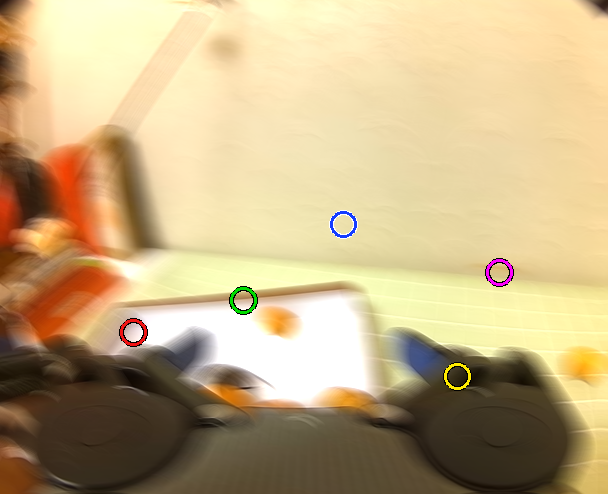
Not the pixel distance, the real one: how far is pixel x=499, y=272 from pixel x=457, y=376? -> 37.7 cm
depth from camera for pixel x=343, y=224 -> 43.9 cm
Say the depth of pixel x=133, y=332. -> 35.8 cm
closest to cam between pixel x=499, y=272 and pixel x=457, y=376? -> pixel x=457, y=376
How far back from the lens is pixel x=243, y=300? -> 33.9 cm
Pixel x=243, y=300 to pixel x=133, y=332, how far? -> 19.0 cm
